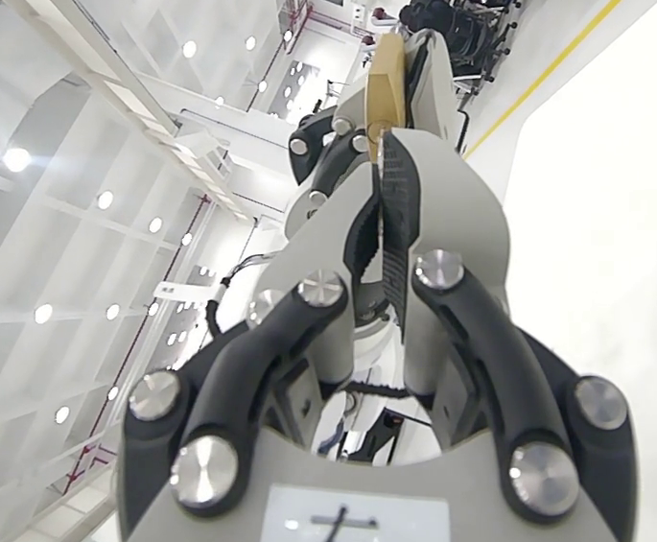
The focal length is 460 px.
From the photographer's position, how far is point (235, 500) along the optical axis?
0.077 metres

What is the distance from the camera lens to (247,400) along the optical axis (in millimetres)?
87

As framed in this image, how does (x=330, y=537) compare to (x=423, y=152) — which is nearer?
(x=330, y=537)

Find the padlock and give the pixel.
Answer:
(384, 82)

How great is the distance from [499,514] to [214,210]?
813.6 centimetres

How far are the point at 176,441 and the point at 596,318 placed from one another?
0.404 metres

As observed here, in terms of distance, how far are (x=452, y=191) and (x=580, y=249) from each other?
1.297 ft

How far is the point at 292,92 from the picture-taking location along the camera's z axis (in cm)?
739.2

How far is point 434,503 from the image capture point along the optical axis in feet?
0.244

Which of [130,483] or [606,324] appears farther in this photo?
[606,324]

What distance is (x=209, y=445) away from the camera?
8.1 centimetres

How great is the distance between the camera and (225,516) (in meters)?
0.076

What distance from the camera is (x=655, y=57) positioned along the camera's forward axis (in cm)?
38.0

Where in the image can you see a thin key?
(383, 146)

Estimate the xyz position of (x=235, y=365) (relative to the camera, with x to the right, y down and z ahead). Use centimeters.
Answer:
(-1.7, 1.7, 9.1)

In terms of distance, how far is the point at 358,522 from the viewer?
0.073 meters

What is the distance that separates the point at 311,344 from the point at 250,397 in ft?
0.055

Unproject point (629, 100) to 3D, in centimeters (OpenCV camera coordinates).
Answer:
(29.8, -16.3, 40.9)
